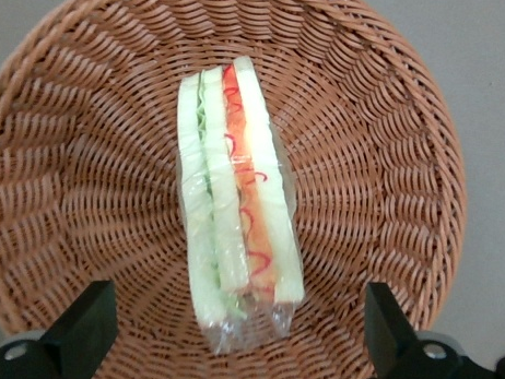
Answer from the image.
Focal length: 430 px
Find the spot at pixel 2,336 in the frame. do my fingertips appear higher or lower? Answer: higher
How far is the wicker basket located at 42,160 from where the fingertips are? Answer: 18.2 cm
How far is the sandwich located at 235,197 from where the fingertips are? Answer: 5.0 cm
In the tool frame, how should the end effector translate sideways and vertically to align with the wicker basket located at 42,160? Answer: left 13.7 cm, up 2.9 cm
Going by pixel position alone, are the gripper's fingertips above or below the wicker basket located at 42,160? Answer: below
